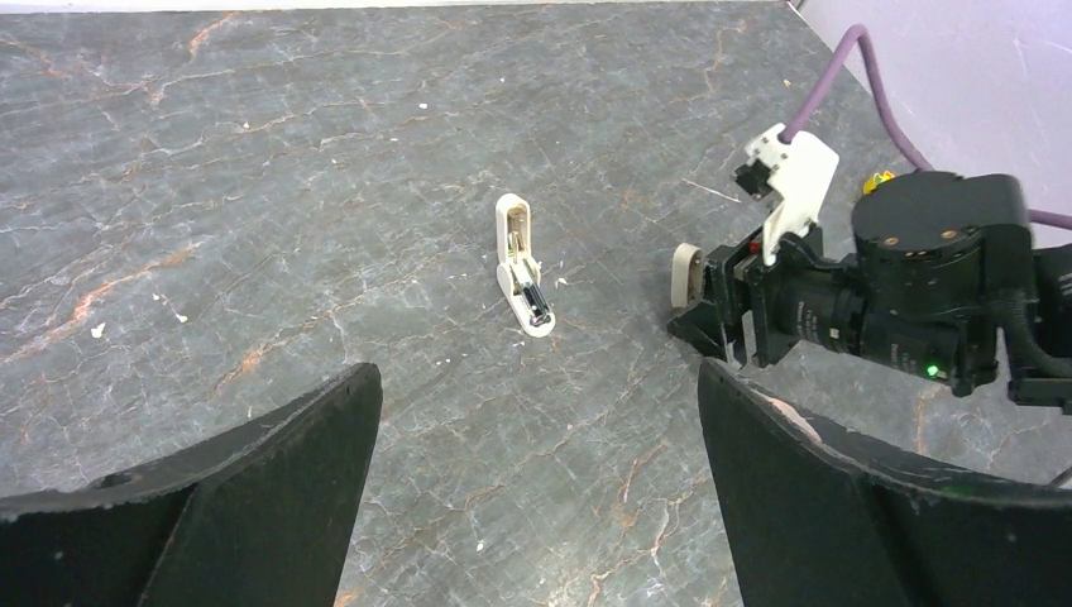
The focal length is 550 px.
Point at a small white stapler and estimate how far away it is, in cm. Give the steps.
Location: (518, 268)
Endpoints: (502, 196), (534, 337)
Size in pixels = sqrt((534 - 502)**2 + (337 - 196)**2) = 145 px
Physical size ~ 11.3 cm
Depth = focal length * physical size / size in pixels = 550 * 11.3 / 145 = 42.9 cm
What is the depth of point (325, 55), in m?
0.528
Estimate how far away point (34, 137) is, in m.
0.409
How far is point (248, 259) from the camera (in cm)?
40.7
